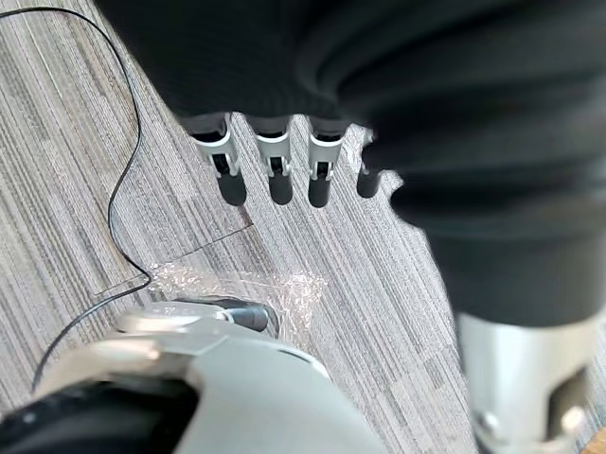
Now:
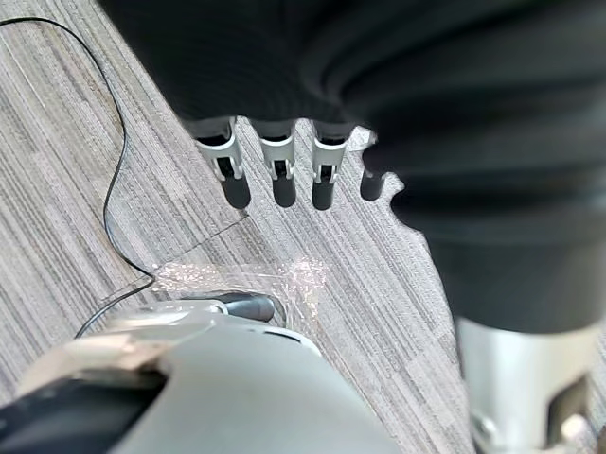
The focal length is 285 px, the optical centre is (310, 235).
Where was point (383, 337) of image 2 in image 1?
[372, 356]
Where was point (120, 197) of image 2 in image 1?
[127, 193]
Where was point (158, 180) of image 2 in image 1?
[167, 180]
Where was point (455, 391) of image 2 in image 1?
[436, 415]
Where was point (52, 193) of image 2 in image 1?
[58, 182]
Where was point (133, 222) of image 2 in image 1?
[137, 220]
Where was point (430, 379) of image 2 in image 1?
[413, 402]
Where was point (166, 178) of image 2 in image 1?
[175, 179]
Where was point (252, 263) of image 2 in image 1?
[251, 271]
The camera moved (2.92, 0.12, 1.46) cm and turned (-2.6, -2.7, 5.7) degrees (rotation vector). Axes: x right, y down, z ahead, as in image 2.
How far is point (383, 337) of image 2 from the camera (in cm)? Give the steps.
Same point in image 1: (372, 356)
Lens distortion: small
Corrected for the turn = (372, 356) rotated by (2.6, 2.7, -5.7) degrees = (396, 335)
Disparity in x = 396 - 383 = 13 px
Pixels from centre = 396 - 310 = 86 px
Depth = (focal length · move right - pixels from centre · move ahead) / disparity = (285 · 2.92 - 86 · 1.46) / 13 = (832.2 - 125.56) / 13 = 706.64 / 13 = 54.4 cm
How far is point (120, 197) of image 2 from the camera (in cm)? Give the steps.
Same point in image 1: (127, 193)
Lens distortion: small
Corrected for the turn = (127, 193) rotated by (2.6, 2.7, -5.7) degrees = (141, 198)
Disparity in x = 141 - 120 = 21 px
Pixels from centre = 141 - 310 = -169 px
Depth = (focal length · move right - pixels from centre · move ahead) / disparity = (285 · 2.92 - (-169) · 1.46) / 21 = (832.2 - (-246.74)) / 21 = 1078.94 / 21 = 51.4 cm
